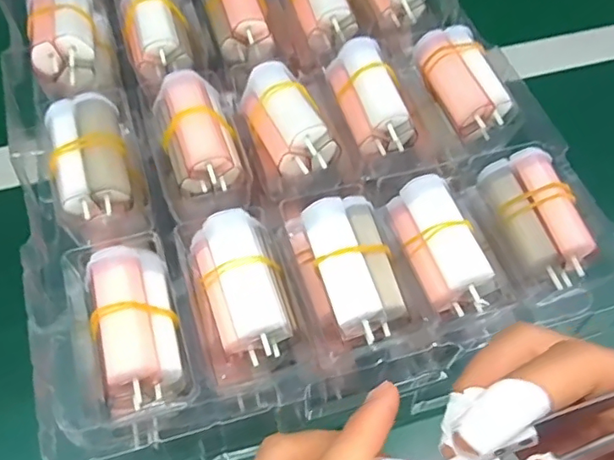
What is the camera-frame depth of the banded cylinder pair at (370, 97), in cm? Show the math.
Edges: (348, 40), (400, 152)
Physical size across the line of sight ≈ 6.9 cm
Size in the image = √((400 − 348)² + (152 − 40)²) = 123 px
Focal length ≈ 530 px
Depth = focal length × physical size ÷ size in the image = 530 × 6.9 ÷ 123 = 29.7 cm
